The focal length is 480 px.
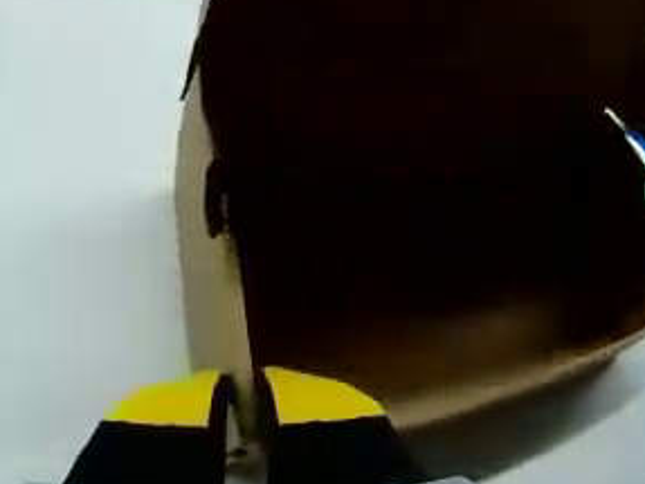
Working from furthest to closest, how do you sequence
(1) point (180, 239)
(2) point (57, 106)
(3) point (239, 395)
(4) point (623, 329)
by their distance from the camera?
(4) point (623, 329) > (2) point (57, 106) > (1) point (180, 239) > (3) point (239, 395)

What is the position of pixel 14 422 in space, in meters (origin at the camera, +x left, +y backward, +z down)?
(0.121, -0.157, 0.081)

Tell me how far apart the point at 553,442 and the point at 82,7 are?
0.455 m

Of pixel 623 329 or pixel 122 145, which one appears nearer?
pixel 122 145

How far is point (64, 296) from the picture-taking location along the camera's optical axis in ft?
0.641

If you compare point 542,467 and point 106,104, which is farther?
point 106,104

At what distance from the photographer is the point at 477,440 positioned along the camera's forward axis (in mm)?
228

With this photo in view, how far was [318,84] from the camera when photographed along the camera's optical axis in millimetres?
201

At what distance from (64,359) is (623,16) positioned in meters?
0.323

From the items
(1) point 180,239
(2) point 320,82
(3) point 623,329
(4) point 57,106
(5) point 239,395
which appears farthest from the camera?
(3) point 623,329

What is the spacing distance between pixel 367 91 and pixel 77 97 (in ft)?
0.600

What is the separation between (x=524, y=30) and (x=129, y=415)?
0.680 feet

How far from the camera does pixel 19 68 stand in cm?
25.6

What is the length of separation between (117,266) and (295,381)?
0.469 feet

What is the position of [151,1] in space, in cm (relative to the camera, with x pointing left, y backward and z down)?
(14.0, -34.3, -20.0)

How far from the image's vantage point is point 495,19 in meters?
0.176

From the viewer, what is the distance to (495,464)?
22.3 centimetres

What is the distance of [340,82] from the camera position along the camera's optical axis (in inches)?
7.95

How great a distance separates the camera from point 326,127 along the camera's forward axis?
22.5 cm

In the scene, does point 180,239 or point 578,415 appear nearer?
point 180,239

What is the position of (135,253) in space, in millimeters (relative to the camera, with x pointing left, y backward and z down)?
(91, -221, 7)

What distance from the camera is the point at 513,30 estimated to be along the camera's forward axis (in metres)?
0.184

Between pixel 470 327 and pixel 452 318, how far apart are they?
12 mm
